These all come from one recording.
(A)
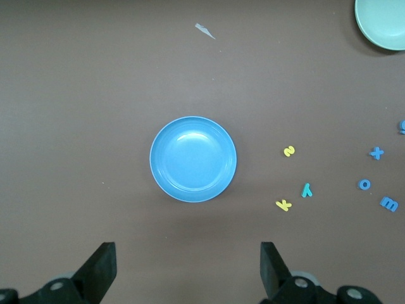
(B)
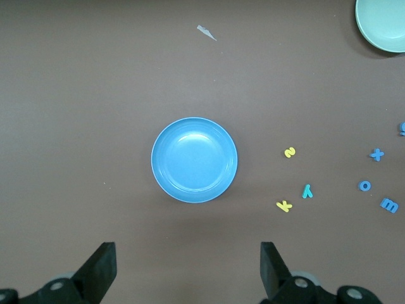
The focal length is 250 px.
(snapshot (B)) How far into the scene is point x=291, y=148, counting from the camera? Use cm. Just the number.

57.9

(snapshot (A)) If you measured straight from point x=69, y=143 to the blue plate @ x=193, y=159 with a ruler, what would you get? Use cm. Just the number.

30.1

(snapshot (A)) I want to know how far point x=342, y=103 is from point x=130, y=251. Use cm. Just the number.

62.2

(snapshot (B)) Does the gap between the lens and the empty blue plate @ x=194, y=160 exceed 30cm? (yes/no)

Yes.

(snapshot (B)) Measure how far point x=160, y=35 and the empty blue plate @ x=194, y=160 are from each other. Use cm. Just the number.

29.9

